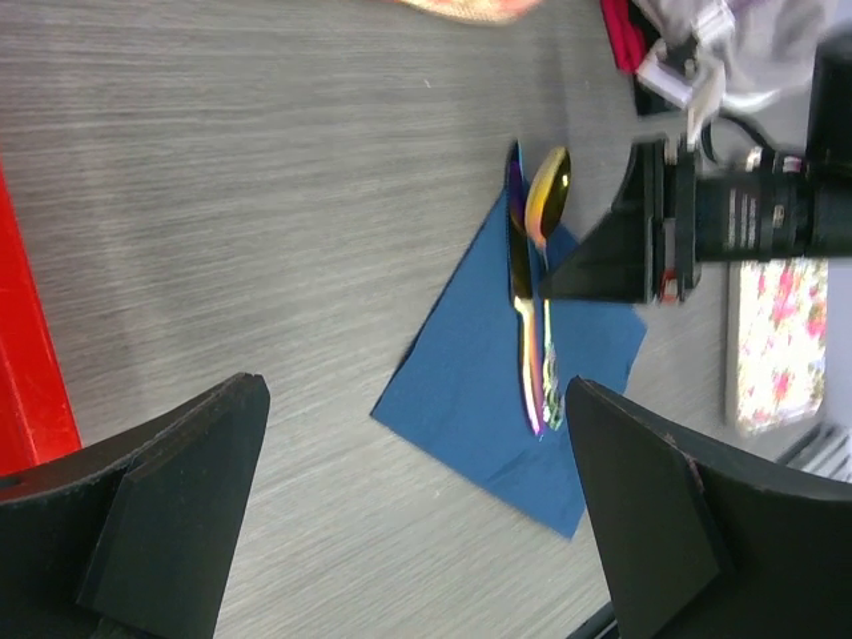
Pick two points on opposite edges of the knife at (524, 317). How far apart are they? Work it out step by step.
Physical span ≈ 20.5 cm
Edges: (509, 152), (535, 435)
Span in the image = √((535 - 509)² + (435 - 152)²) = 284 px
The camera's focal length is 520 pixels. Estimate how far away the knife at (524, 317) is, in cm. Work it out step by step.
Distance from the camera = focal length × physical span / span in the image = 520 × 20.5 / 284 = 37.5 cm
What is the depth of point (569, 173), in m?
0.37
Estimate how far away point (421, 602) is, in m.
0.34
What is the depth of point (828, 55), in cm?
24.0
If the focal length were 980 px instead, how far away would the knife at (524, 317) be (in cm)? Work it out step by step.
Distance from the camera = focal length × physical span / span in the image = 980 × 20.5 / 284 = 70.7 cm
